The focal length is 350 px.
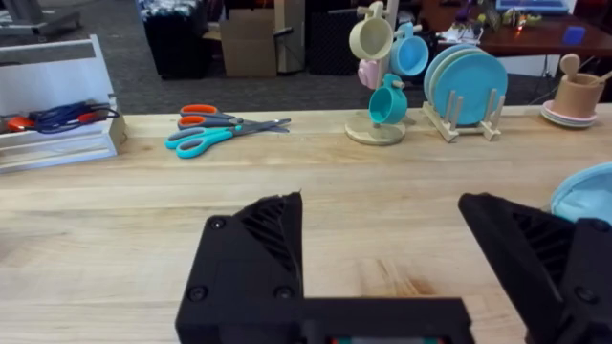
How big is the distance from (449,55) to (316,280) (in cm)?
41.9

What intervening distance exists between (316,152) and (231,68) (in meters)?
2.831

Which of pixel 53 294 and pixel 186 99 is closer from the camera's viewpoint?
pixel 53 294

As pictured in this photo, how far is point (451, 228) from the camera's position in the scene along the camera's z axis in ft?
1.332

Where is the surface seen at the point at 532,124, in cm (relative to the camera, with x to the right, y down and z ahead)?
(39.5, -8.8, 60.0)

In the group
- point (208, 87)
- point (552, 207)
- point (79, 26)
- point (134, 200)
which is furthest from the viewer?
point (79, 26)

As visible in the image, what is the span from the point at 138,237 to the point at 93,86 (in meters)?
0.330

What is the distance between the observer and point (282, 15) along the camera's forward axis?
114.90 inches

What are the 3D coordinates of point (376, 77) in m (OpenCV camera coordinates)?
(0.112, -0.149, 0.533)

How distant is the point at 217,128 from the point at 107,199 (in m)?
0.205

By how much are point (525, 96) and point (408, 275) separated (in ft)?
9.658

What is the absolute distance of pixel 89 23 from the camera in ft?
15.542

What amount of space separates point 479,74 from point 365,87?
2471 mm

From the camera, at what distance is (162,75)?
10.411 feet

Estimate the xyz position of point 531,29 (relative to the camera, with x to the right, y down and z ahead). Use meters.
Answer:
(0.954, -0.613, 1.457)

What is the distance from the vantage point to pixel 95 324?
317mm

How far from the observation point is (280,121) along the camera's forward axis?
619mm

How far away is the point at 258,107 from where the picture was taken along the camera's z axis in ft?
8.766

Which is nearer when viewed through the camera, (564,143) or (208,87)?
(564,143)

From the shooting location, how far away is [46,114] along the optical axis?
55.1 centimetres

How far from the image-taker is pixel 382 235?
400 millimetres

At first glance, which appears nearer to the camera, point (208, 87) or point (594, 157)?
point (594, 157)

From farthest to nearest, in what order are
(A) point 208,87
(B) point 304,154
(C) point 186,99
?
(A) point 208,87, (C) point 186,99, (B) point 304,154
